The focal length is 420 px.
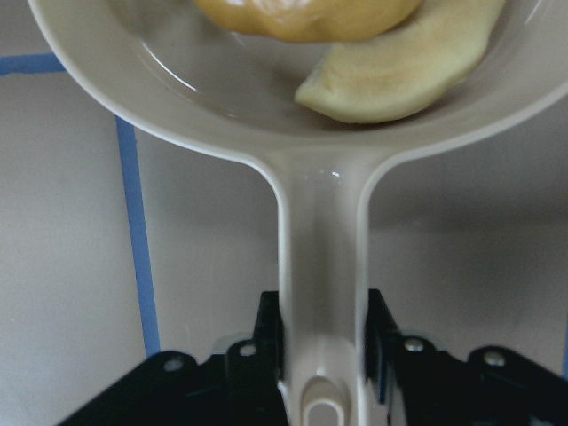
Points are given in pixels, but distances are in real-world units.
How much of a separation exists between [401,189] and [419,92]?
65mm

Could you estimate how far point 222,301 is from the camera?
0.24 m

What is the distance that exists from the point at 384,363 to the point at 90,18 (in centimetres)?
16.3

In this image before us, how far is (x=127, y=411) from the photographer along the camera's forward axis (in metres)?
0.09

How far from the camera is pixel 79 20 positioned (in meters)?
0.15

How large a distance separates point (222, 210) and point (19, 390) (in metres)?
0.18

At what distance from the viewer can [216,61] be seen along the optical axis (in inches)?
7.60

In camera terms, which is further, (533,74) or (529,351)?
(529,351)

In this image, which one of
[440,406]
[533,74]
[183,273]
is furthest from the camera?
[183,273]

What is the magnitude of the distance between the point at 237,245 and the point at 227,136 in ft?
0.28

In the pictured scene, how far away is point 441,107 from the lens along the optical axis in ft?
0.56

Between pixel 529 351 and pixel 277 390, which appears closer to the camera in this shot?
pixel 277 390

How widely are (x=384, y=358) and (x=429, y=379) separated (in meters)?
0.02

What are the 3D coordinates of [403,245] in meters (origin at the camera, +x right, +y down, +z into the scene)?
(0.060, 0.018, 0.221)

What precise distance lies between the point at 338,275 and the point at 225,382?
60 mm

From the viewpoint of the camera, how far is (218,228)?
9.01 inches

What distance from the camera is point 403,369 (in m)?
0.10

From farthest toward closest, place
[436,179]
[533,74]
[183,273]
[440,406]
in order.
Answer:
1. [183,273]
2. [436,179]
3. [533,74]
4. [440,406]

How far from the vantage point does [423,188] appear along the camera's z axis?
21.3 cm

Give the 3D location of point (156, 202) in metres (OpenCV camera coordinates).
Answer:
(-0.074, -0.005, 0.229)

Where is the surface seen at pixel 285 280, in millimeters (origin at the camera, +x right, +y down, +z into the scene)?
(-2, 24, 144)

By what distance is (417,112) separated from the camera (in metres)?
0.17

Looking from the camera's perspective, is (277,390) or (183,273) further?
(183,273)
